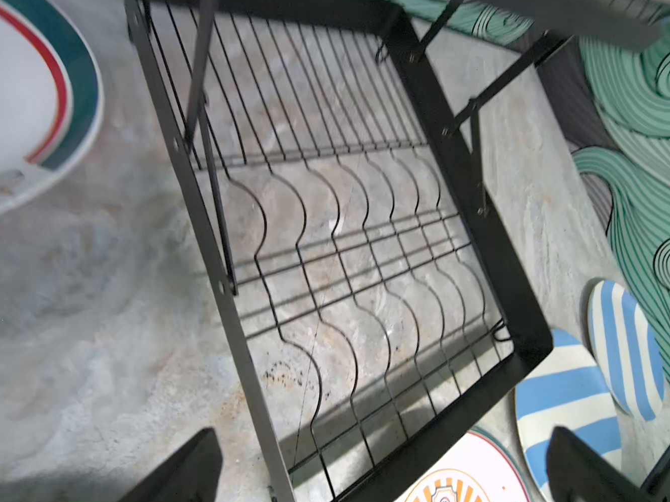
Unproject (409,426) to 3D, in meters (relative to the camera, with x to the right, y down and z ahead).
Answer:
(0.067, 0.146, 0.296)

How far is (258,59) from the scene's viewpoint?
0.347 metres

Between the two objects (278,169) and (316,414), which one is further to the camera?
(278,169)

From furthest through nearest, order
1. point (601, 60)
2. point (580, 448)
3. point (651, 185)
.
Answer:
point (601, 60), point (651, 185), point (580, 448)

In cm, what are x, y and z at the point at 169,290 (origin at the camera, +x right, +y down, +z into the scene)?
(-11.5, 2.6, 26.3)

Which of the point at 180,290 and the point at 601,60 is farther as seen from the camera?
the point at 601,60

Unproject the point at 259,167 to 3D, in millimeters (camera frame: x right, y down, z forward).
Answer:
(-64, -69, 311)

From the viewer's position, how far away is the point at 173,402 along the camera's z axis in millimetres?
243

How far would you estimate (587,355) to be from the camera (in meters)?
0.420

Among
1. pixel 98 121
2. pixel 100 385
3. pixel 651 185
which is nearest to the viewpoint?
pixel 100 385

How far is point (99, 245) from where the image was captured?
256 millimetres

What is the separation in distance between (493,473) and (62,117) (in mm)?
454

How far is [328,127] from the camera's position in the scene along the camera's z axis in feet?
1.164

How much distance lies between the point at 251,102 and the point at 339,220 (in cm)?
13.1

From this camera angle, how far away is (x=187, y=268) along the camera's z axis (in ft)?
0.888

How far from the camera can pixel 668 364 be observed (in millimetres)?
560

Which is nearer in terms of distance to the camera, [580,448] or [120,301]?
[580,448]

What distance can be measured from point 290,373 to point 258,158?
17.5 centimetres

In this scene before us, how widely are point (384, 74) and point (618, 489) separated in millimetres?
442

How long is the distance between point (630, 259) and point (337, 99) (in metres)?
0.644

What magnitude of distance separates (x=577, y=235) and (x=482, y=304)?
11.67 inches

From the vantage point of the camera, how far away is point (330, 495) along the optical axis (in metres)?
0.258

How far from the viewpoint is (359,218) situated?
33.7 centimetres
